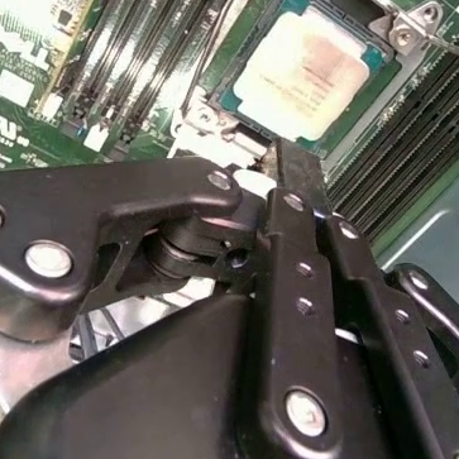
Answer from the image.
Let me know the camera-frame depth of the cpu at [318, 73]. Depth: 19.5 cm.
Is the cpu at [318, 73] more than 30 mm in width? yes
